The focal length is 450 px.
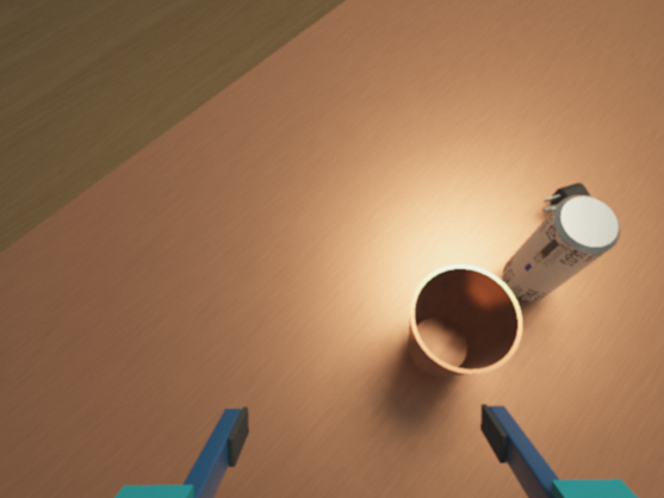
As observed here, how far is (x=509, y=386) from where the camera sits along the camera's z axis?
0.43 m

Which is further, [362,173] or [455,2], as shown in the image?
[455,2]

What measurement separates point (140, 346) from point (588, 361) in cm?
44.6

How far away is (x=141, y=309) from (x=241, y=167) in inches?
7.64

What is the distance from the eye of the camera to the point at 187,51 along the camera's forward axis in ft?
4.84

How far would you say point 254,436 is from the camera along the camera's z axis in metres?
0.41

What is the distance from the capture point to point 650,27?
62.1 cm

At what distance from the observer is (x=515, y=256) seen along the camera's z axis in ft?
1.43

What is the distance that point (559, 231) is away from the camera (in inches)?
13.74

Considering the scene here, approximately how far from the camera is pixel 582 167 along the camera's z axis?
52.8 cm

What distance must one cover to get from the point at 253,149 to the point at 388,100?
0.603ft

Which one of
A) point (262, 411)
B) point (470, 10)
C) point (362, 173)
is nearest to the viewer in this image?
point (262, 411)

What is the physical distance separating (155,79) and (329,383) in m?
1.32

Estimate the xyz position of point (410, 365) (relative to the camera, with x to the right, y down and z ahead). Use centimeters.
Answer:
(7.8, 11.5, 43.7)

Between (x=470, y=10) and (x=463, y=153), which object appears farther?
(x=470, y=10)

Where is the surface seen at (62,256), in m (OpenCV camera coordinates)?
(-0.289, 0.008, 0.492)

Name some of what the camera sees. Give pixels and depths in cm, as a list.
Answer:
- plug [565, 193]: 47.5 cm
- can [562, 247]: 35.3 cm
- cup [463, 322]: 43.6 cm

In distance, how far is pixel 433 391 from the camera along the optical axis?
427 millimetres
